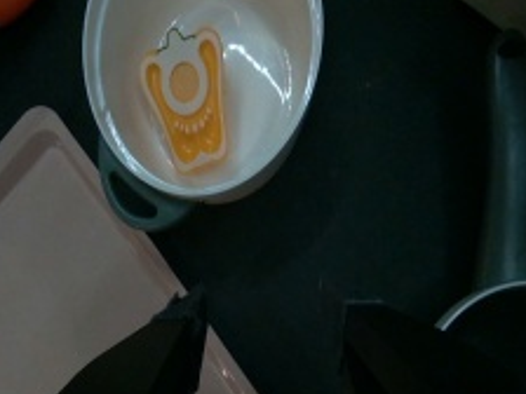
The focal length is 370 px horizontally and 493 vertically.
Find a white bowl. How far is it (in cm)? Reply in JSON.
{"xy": [266, 10], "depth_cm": 20.3}
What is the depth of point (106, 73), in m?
0.179
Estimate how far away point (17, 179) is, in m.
0.227
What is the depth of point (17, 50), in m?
0.238
